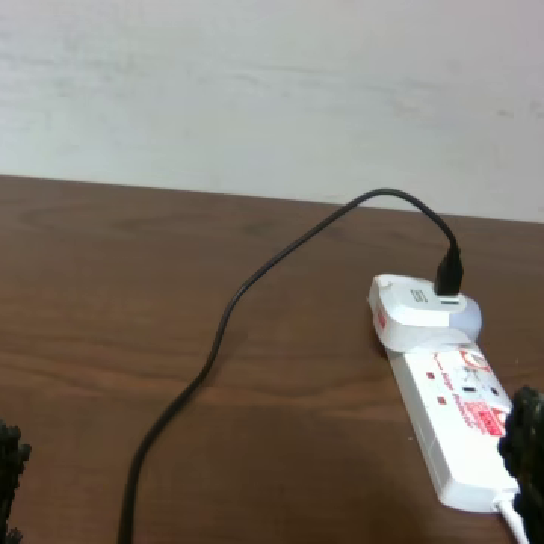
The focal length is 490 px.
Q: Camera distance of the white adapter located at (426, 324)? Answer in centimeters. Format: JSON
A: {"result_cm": 33.3}
